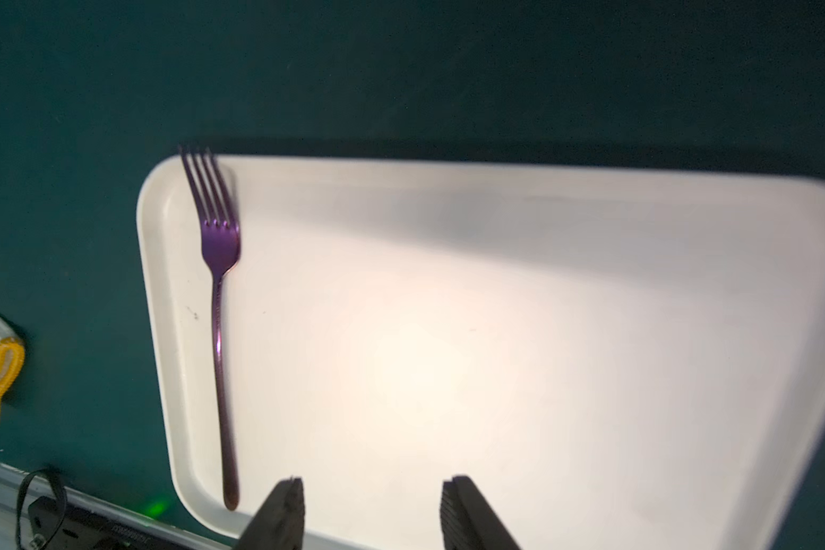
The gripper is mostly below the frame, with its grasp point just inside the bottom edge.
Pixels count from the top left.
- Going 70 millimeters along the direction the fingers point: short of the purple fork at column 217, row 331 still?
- Yes.
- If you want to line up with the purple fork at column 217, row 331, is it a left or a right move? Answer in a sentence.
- I'm going with left.
